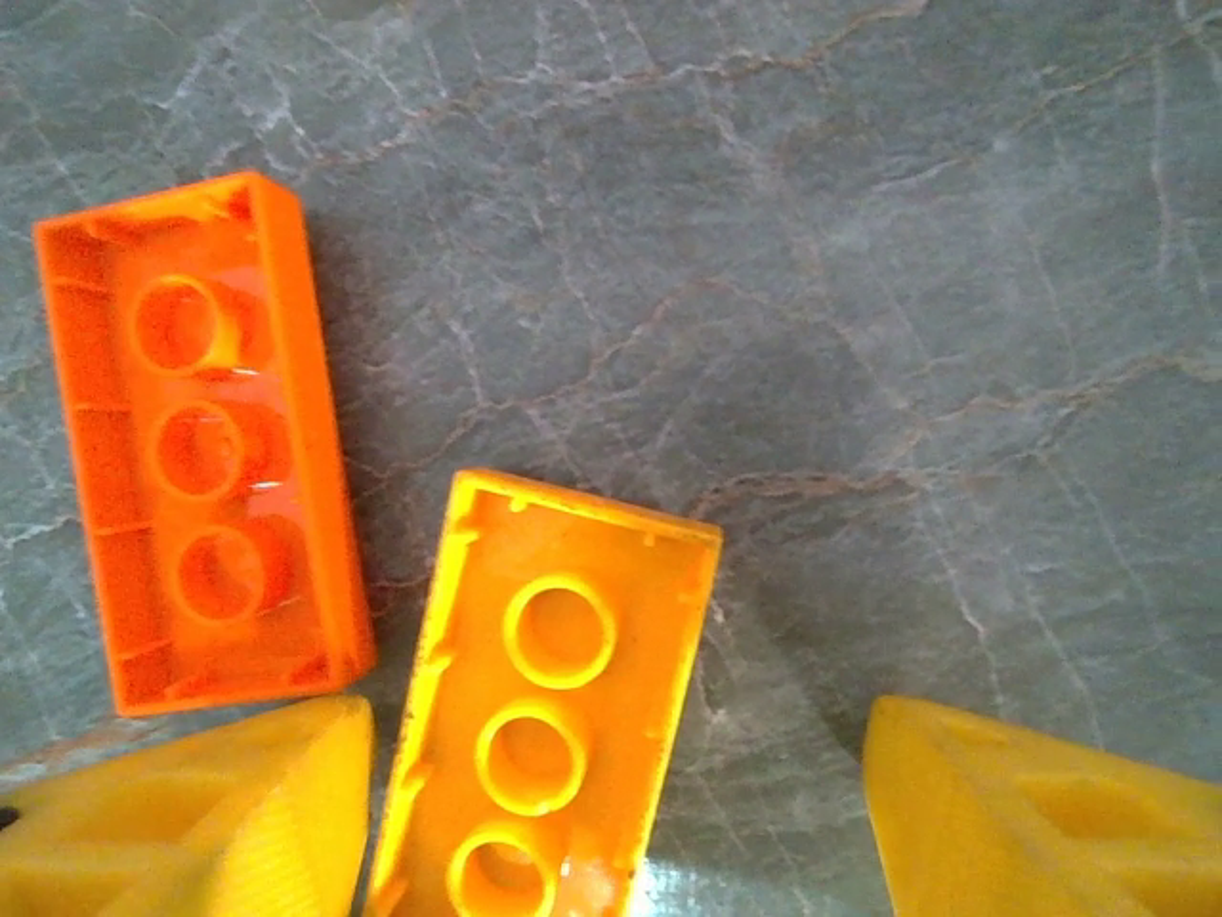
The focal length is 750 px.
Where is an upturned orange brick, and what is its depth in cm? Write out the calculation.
Location: (201, 440)
Edge pixels: (162, 194), (249, 702)
Size in pixels = √((249 − 162)² + (702 − 194)²) = 515 px
Physical size ≈ 6.3 cm
Depth = focal length × physical size / size in pixels = 750 × 6.3 / 515 = 9.2 cm
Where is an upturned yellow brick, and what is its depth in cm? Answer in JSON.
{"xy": [545, 698], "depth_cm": 8.9}
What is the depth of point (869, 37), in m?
0.091
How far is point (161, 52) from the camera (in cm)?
10.5
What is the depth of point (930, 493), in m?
0.092
